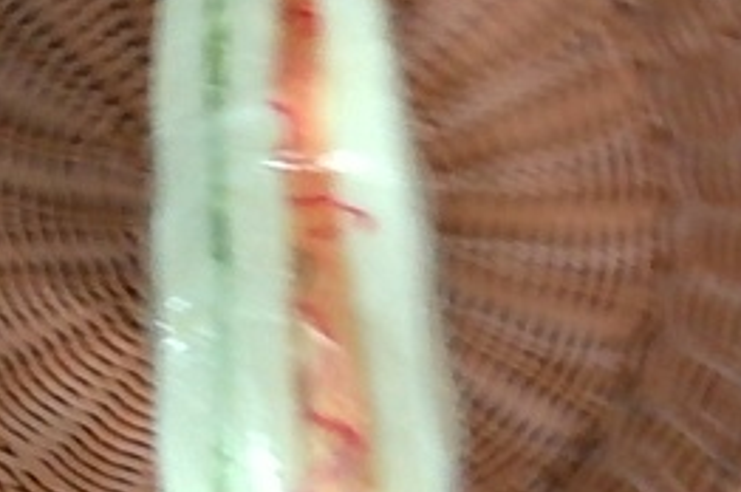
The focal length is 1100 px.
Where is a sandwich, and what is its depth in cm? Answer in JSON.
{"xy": [292, 289], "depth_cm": 20.7}
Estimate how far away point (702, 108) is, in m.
0.27
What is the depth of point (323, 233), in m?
0.21
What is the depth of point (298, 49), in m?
0.23
